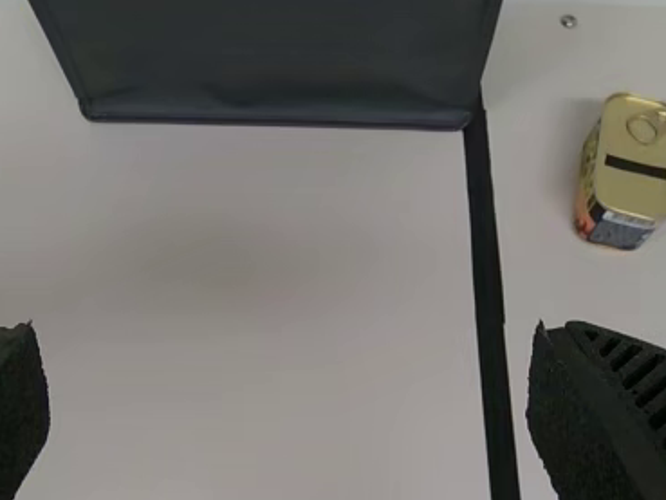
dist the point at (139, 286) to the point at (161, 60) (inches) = 6.1
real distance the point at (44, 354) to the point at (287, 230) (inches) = 7.1
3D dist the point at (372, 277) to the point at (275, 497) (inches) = 6.3
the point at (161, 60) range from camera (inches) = 19.5
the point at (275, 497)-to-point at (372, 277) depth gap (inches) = 2.8
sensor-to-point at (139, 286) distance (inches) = 18.9
